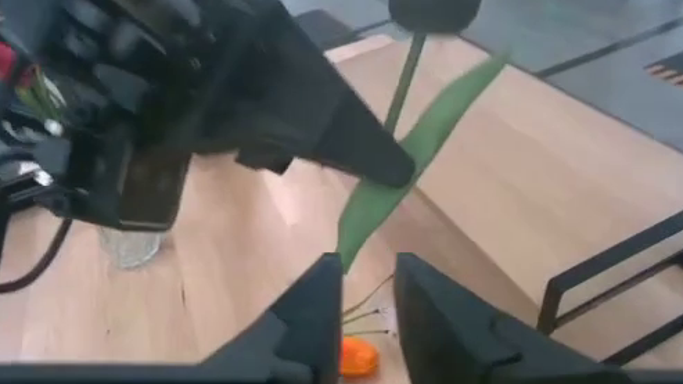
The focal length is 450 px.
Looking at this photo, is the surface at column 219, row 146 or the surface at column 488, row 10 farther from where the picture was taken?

the surface at column 488, row 10

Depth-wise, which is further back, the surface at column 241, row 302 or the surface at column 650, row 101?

the surface at column 650, row 101

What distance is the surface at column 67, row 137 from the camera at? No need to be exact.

approx. 173 mm

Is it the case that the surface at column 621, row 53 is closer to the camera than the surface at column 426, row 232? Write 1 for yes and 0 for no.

0

